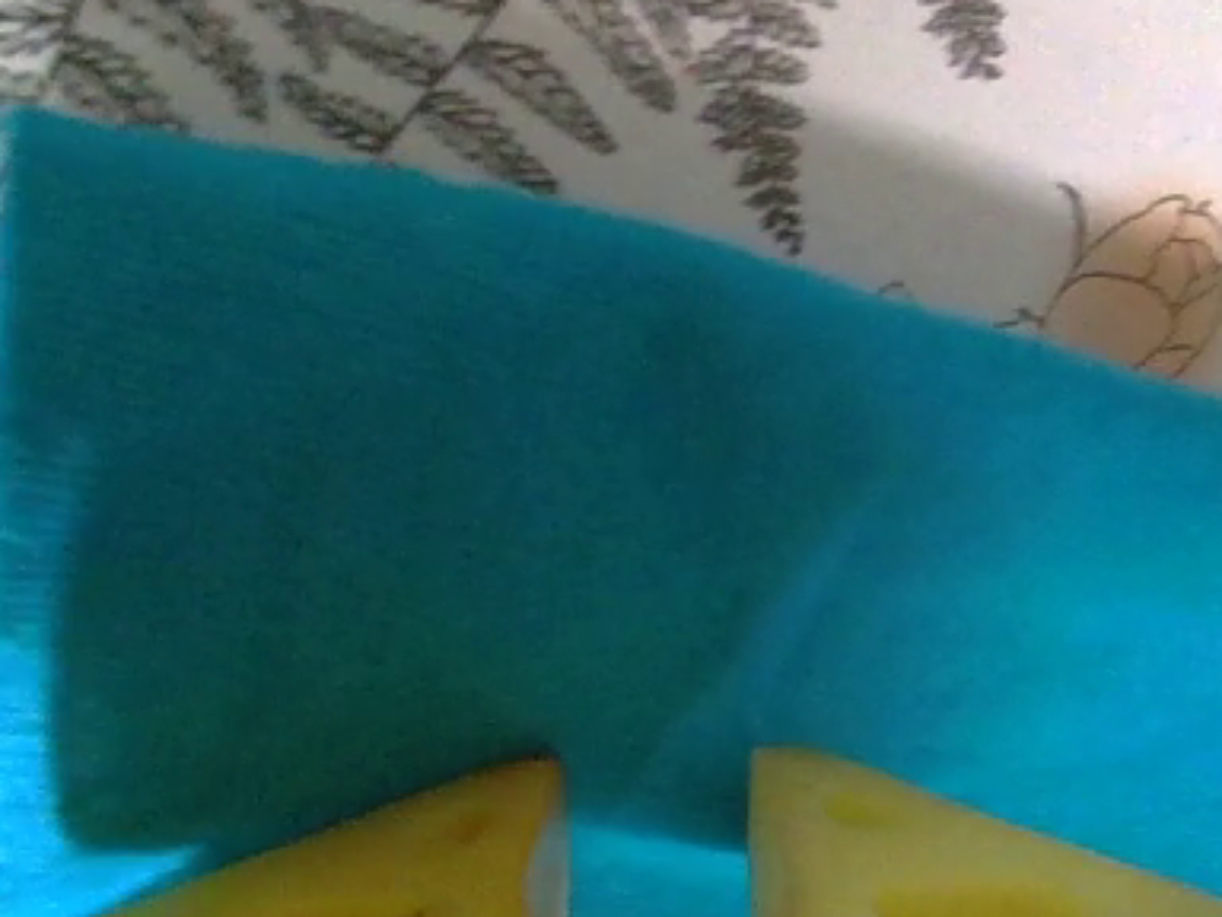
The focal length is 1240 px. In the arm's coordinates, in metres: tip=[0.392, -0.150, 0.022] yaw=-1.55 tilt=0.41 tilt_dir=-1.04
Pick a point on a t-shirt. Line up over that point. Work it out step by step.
T-shirt: pixel (879, 616)
Where the gripper would land: (658, 815)
Offset right in the picture ≈ 0.016 m
Offset up in the picture ≈ 0.016 m
Picture right, in the arm's axes = (cos(yaw), sin(yaw)) = (cos(-1.55), sin(-1.55)) = (0.021, -1.000)
Picture up, in the arm's axes = (-sin(yaw), cos(yaw)) = (1.000, 0.021)
Move = offset right × picture right + offset up × picture up = 0.016 × (0.021, -1.000) + 0.016 × (1.000, 0.021) = (0.016, -0.016) m
New position = tip + move = (0.392, -0.150) + (0.016, -0.016) = (0.408, -0.166) m
Length of the move = √(0.016² + (-0.016)²) = 0.023 m
Lined up before moving (within 0.02 m)? 0.023 ≥ 0.02, so no
